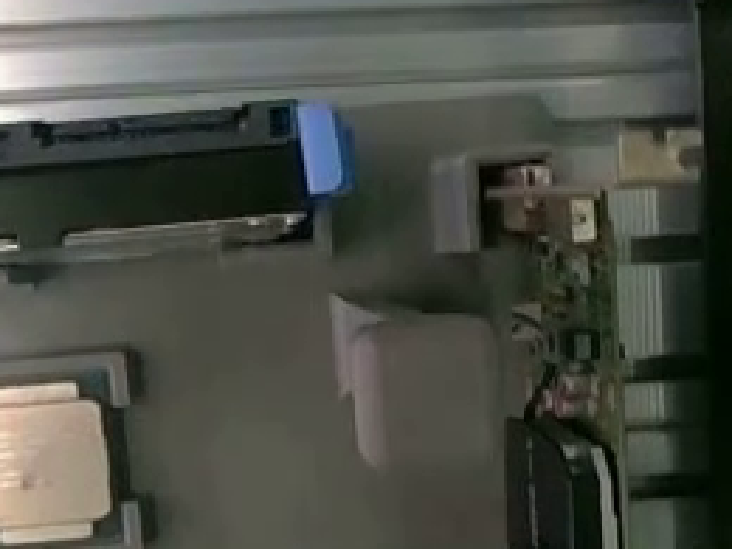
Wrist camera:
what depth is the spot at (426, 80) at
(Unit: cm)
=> 37 cm
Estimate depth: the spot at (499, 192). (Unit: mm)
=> 316 mm
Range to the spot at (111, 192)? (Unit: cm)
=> 20 cm
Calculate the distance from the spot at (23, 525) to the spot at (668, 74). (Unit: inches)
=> 10 in
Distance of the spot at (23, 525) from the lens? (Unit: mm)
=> 335 mm
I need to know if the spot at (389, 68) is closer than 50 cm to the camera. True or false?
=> True
